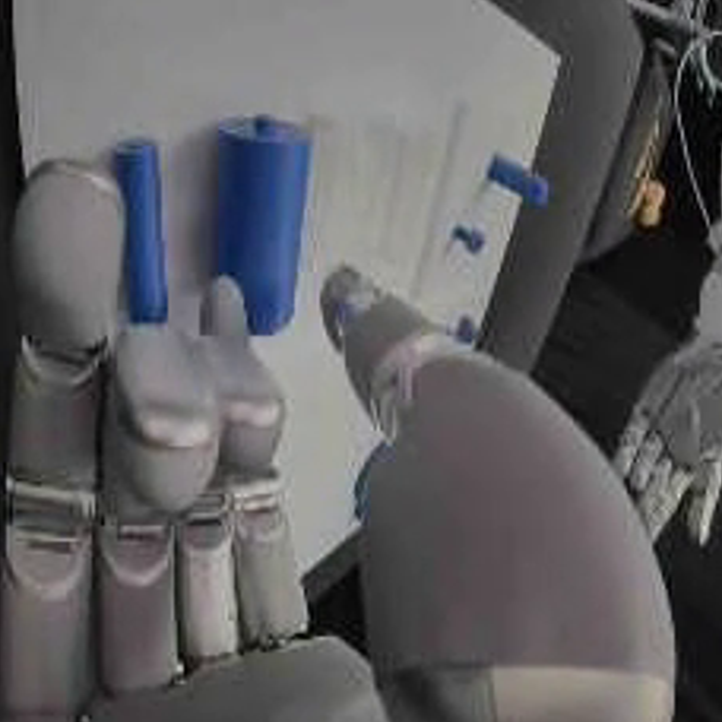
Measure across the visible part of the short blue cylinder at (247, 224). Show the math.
Actual size: about 2.8 cm
Endpoints: (216, 223), (301, 226)
Size in pixels = sqrt((301 - 216)^2 + (226 - 223)^2) = 85 px
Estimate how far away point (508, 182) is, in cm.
25.6
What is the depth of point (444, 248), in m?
0.277
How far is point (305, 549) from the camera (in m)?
0.361
